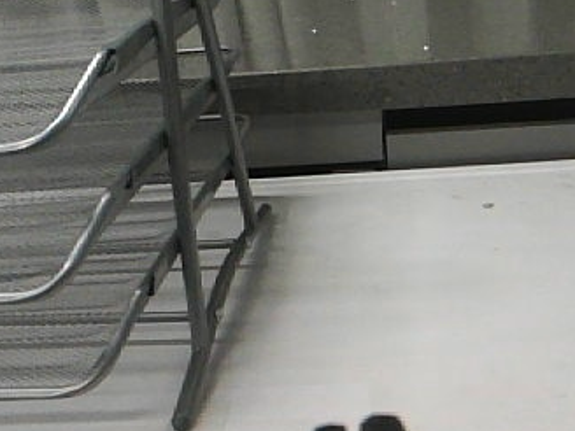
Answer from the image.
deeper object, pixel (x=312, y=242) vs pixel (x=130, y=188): pixel (x=312, y=242)
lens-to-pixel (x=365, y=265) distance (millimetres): 593
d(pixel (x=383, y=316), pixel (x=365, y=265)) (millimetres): 71
